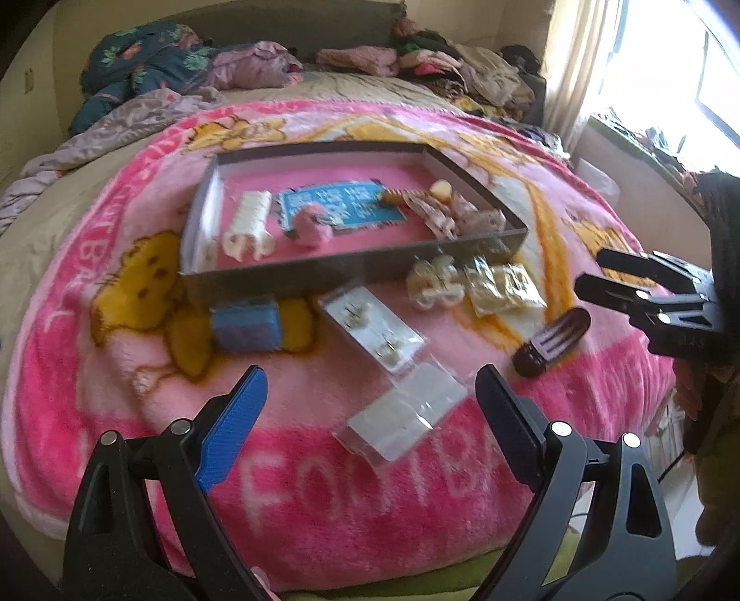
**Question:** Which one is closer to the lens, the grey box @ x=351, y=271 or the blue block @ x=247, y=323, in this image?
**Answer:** Pretty sure it's the blue block.

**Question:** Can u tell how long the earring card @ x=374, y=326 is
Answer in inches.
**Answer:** It comes to about 2.8 inches.

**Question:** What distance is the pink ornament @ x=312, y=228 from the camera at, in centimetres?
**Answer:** About 21.6 centimetres from the camera.

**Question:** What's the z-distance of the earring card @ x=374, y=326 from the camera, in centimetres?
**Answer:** I'd say 19.0 centimetres.

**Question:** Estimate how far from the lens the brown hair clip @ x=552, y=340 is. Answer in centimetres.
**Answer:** About 21.1 centimetres.

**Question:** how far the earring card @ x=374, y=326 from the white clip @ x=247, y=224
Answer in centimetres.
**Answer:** The distance is about 11.7 centimetres.

